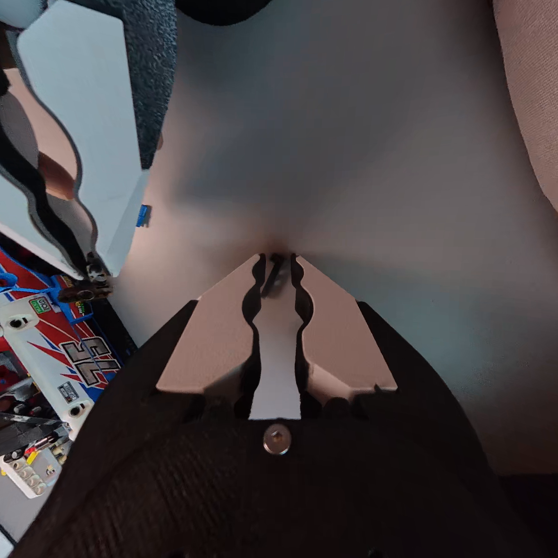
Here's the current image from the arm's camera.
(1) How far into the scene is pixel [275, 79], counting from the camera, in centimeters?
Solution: 13.8 cm
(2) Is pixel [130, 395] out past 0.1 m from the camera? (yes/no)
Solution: no
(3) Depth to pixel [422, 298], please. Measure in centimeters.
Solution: 14.9 cm
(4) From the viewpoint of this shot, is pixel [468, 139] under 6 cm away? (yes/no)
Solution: no
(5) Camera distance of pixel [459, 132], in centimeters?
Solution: 13.0 cm
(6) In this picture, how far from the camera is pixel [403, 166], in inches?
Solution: 5.4 in
